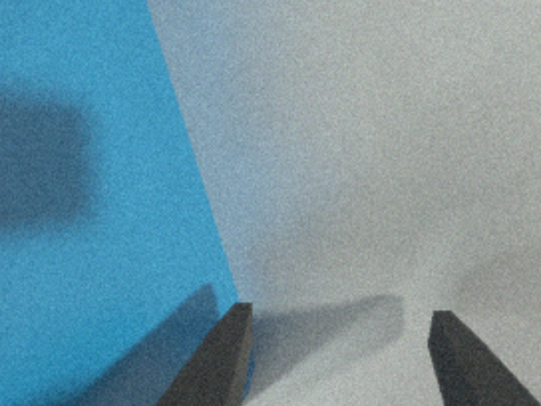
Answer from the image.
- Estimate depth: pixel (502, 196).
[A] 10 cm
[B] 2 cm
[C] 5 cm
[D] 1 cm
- [A]
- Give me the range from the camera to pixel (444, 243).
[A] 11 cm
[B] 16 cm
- [A]
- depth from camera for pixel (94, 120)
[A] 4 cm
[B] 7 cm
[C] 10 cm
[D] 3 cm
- [C]
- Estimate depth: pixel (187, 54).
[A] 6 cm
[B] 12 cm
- [B]
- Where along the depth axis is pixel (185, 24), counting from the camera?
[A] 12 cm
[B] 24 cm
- [A]
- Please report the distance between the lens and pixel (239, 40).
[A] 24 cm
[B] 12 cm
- [B]
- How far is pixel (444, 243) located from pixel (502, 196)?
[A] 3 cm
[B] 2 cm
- [B]
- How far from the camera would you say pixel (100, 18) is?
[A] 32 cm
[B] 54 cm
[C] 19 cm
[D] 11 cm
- [D]
